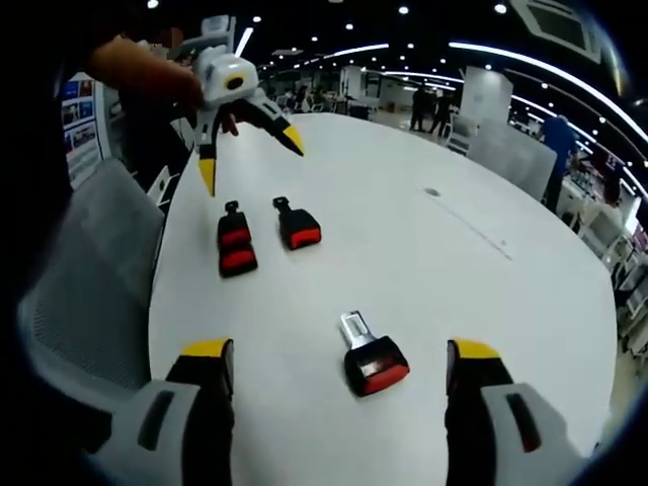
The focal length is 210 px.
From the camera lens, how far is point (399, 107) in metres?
5.008

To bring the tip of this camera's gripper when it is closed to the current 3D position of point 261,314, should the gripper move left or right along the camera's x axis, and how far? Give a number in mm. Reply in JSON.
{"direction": "left", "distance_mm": 83}

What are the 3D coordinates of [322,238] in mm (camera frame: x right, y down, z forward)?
(-14, -16, 328)

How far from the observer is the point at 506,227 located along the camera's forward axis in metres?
0.390

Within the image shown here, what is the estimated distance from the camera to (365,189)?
461 mm

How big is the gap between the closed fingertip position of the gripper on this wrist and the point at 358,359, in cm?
5.8

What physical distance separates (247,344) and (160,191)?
86.1 cm

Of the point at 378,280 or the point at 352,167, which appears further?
the point at 352,167

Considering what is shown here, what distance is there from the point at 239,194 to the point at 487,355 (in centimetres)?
49.0

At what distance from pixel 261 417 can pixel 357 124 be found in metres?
1.428

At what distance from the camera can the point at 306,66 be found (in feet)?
15.548

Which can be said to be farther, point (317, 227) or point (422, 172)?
point (422, 172)

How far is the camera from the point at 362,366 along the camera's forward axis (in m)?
0.163

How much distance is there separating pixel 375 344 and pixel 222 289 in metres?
0.198

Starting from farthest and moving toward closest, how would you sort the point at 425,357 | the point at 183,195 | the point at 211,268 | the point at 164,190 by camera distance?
the point at 164,190
the point at 183,195
the point at 211,268
the point at 425,357

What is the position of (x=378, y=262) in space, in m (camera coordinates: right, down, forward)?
(0.065, 0.019, 0.293)

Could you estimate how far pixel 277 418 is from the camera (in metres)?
0.143

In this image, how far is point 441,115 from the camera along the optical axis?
410.1 cm

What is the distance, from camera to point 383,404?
15.6 centimetres

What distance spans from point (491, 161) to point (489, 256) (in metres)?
0.811

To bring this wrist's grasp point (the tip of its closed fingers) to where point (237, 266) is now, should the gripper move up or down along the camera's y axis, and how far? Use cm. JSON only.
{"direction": "up", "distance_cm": 3.9}

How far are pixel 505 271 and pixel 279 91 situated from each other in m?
6.839

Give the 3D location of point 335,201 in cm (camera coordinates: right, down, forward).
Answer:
(0.8, -9.2, 41.4)

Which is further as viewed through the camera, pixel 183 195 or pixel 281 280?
pixel 183 195

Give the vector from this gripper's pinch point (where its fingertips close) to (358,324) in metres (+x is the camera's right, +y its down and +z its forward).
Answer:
(0.025, 0.020, 0.094)

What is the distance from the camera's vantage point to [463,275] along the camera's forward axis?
0.906 ft

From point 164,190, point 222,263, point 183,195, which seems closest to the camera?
point 222,263
